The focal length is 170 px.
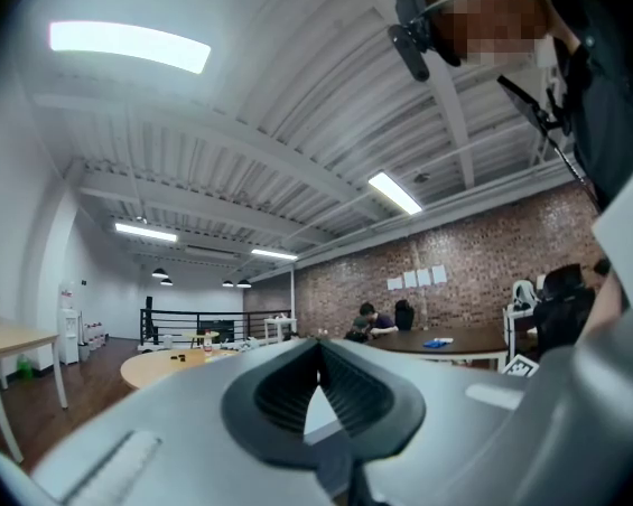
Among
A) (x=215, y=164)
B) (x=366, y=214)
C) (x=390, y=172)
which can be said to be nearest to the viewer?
(x=215, y=164)

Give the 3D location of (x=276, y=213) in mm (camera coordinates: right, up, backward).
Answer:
(-783, 779, -3214)

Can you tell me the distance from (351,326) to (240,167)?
371.6cm

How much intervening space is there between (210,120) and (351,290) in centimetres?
383.4

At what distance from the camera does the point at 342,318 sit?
386.6 centimetres

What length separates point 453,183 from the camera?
2385 mm

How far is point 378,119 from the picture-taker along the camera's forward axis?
145.4 cm

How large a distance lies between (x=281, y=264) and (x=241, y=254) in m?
1.341

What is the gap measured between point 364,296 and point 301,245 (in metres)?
2.357

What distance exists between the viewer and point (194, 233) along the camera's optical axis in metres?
3.660

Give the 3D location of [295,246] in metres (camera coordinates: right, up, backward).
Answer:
(-0.633, 0.187, -5.014)

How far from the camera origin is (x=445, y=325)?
2336mm

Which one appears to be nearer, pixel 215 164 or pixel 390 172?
pixel 215 164

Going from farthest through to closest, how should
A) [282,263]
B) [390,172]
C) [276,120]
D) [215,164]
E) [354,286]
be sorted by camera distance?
[282,263]
[354,286]
[390,172]
[215,164]
[276,120]

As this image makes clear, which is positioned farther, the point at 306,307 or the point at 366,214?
the point at 306,307

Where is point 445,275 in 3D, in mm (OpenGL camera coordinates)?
(2217, -386, -2511)

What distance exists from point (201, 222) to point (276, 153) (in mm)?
2645

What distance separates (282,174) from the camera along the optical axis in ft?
7.269

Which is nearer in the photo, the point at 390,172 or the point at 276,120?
the point at 276,120

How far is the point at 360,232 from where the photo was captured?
3.311m

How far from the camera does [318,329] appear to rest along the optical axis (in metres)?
4.328

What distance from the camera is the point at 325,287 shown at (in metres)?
4.442

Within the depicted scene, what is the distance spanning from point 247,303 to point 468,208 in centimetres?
591.9
